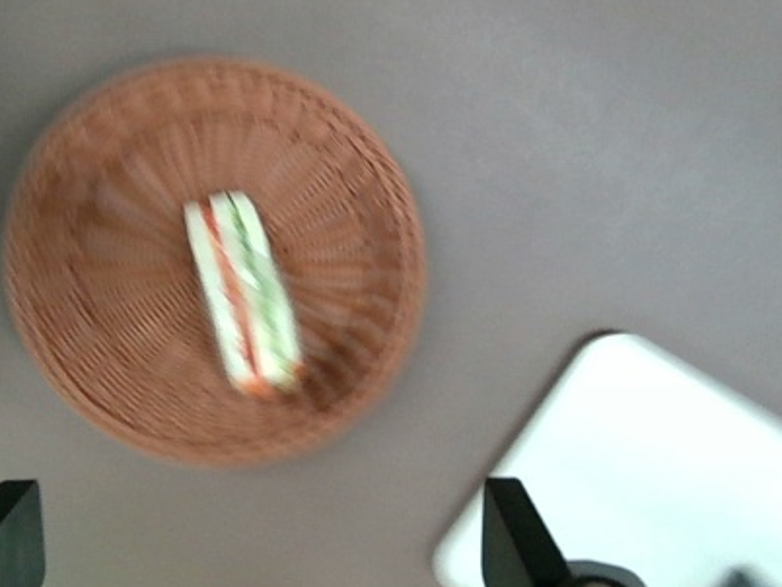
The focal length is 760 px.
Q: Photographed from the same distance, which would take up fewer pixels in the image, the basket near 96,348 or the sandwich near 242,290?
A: The sandwich
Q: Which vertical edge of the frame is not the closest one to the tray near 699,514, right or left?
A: Left
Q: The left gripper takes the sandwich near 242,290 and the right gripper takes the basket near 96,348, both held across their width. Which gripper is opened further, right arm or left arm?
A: Right arm
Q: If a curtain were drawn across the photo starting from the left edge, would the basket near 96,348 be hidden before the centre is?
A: Yes
